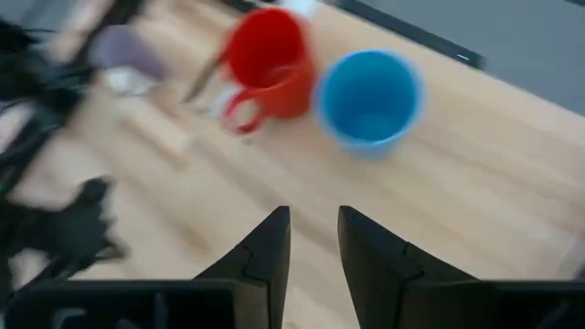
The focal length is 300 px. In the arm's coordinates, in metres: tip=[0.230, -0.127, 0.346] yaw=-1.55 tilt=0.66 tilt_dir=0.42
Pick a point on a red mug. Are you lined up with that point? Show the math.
Red mug: pixel (265, 56)
Going straight down, the gripper lands at: (360, 231)
Offset right in the image ≈ -0.093 m
Offset up in the image ≈ 0.196 m
Image right, in the arm's axes = (cos(yaw), sin(yaw)) = (cos(-1.55), sin(-1.55)) = (0.021, -1.000)
Image up, in the arm's axes = (-sin(yaw), cos(yaw)) = (1.000, 0.021)
Move = offset right × image right + offset up × image up = -0.093 × (0.021, -1.000) + 0.196 × (1.000, 0.021) = (0.194, 0.097) m
New position = tip + move = (0.230, -0.127) + (0.194, 0.097) = (0.424, -0.030) m
Distance to move = √(0.194² + 0.097²) = 0.217 m
Lined up (within 0.02 m)? 0.217 ≥ 0.02, so no
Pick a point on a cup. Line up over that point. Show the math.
Cup: pixel (370, 90)
Going straight down, the gripper lands at: (360, 231)
Offset right in the image ≈ 0.021 m
Offset up in the image ≈ 0.133 m
Image right, in the arm's axes = (cos(yaw), sin(yaw)) = (cos(-1.55), sin(-1.55)) = (0.021, -1.000)
Image up, in the arm's axes = (-sin(yaw), cos(yaw)) = (1.000, 0.021)
Move = offset right × image right + offset up × image up = 0.021 × (0.021, -1.000) + 0.133 × (1.000, 0.021) = (0.133, -0.018) m
New position = tip + move = (0.230, -0.127) + (0.133, -0.018) = (0.363, -0.145) m
Distance to move = √(0.133² + (-0.018)²) = 0.134 m
Lined up already (within 0.02 m)? 0.134 ≥ 0.02, so no
